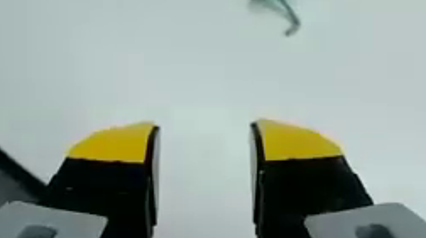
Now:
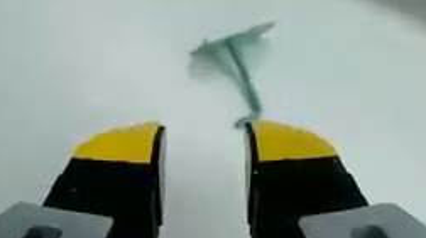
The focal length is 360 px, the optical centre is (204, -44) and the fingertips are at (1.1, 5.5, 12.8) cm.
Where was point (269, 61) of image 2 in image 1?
[302, 4]
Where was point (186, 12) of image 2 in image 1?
out of view
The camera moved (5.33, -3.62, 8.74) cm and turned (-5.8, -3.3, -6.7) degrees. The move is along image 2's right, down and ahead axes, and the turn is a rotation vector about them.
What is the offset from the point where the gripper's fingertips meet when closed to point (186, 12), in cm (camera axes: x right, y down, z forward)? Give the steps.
Same point in image 1: out of view, so can't triangulate
Depth ≈ 19.4 cm
Right of the camera = (x - centre x) · depth / focal length = (186 - 204) · 19.4 / 360 = -1.0 cm
Down from the camera = (y - centre y) · depth / focal length = (12 - (-44)) · 19.4 / 360 = 3.0 cm
Offset = (right, down, depth) - fingertips = (-1.0, 3.0, 19.4) - (1.1, 5.5, 12.8) = (-2.1, -2.5, 6.6) cm
Between the fingers? no
